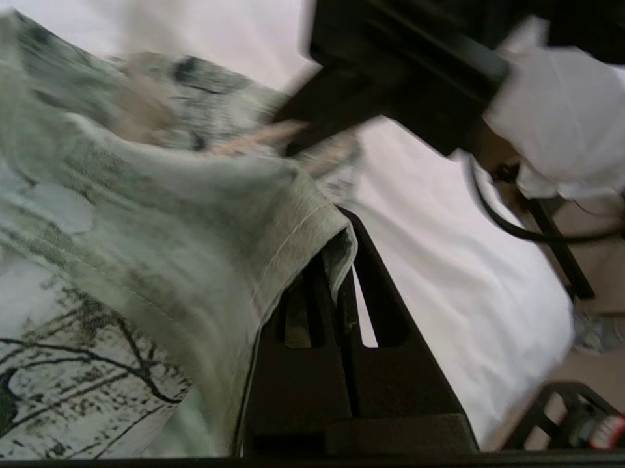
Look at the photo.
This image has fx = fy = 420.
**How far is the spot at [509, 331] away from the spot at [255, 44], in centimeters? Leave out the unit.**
37.2

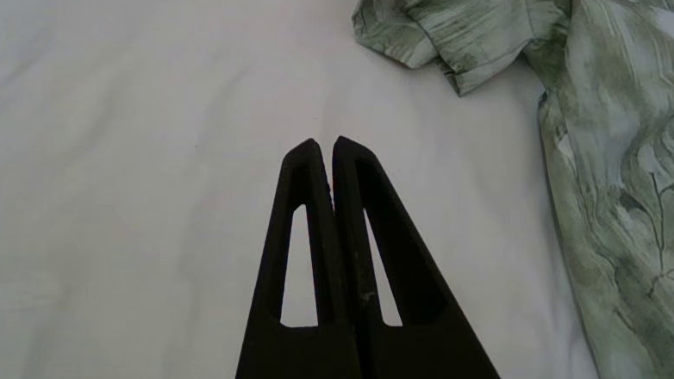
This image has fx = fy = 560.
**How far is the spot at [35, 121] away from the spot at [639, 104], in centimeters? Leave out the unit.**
32.7

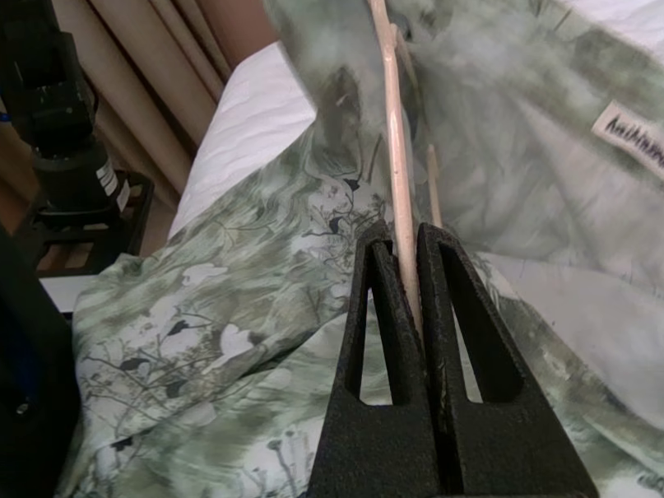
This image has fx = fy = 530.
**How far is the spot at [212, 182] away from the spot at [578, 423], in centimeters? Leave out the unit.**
46.5

